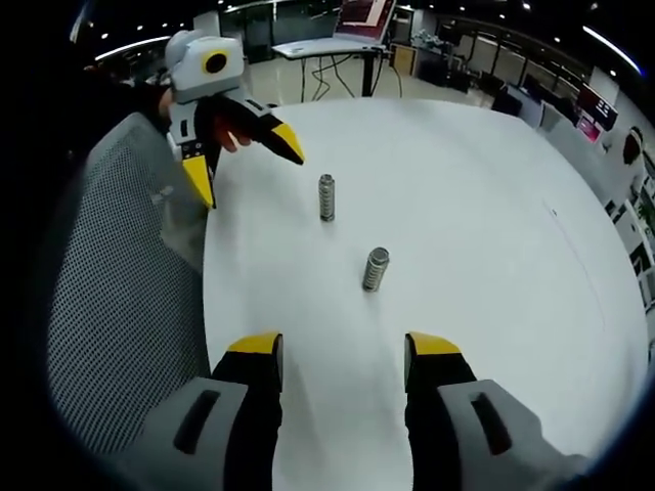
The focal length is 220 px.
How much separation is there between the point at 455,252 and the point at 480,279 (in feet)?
0.144

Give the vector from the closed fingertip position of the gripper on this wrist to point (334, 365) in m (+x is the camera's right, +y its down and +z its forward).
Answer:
(-0.004, 0.039, 0.034)

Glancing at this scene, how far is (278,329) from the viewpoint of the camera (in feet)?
0.582

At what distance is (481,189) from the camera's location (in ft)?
0.950

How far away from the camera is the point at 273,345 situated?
0.098 m

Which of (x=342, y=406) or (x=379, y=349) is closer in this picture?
(x=342, y=406)

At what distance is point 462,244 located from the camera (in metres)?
0.227

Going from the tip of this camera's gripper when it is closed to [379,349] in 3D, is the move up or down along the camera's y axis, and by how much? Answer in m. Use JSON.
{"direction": "down", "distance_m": 0.028}

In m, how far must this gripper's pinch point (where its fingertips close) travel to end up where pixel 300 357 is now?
0.061

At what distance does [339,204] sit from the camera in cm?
26.1

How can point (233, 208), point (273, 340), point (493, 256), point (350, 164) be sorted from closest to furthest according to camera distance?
point (273, 340), point (493, 256), point (233, 208), point (350, 164)

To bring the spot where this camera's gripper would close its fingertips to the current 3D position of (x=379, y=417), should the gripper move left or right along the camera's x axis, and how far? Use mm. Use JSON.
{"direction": "right", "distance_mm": 32}

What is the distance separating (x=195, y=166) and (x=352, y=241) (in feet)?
0.560

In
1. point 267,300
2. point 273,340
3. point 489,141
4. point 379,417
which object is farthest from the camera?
point 489,141

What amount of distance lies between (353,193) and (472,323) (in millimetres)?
207

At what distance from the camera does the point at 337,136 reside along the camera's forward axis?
361 mm

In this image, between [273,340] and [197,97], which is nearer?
[273,340]

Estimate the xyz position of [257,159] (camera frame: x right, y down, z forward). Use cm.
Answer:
(-12.8, -14.1, 32.4)

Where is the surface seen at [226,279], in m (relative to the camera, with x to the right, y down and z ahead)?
(-0.113, 0.038, 0.205)

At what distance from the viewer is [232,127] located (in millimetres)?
202

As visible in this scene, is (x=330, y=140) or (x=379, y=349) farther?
(x=330, y=140)

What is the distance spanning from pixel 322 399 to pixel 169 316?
171 millimetres

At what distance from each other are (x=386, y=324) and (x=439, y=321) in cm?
5.3

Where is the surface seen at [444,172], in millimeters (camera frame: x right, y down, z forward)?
(178, -116, 307)

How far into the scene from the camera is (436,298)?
0.191 metres

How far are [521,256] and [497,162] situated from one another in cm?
25.1

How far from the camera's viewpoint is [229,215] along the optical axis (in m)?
0.255
